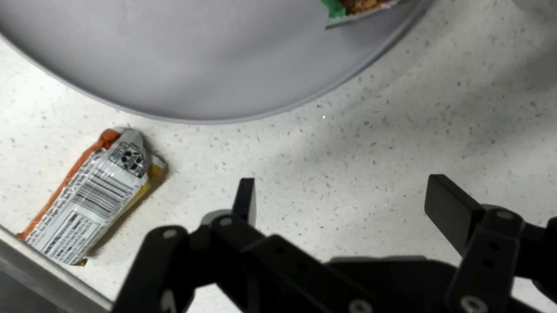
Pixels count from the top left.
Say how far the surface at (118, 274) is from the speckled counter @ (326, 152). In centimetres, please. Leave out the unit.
19.8
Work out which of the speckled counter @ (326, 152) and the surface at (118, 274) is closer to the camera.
speckled counter @ (326, 152)
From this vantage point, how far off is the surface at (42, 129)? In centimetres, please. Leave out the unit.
20.7
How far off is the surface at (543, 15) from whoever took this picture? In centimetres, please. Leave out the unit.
16.8
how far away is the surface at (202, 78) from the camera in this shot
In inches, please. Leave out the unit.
7.2
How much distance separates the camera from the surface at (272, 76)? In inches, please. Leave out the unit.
7.1
